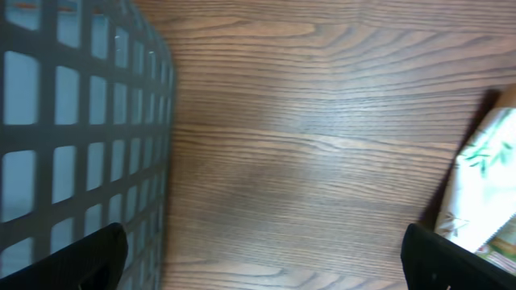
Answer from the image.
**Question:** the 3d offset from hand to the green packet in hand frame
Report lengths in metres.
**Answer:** 0.243 m to the right, 0.142 m down, 0.120 m forward

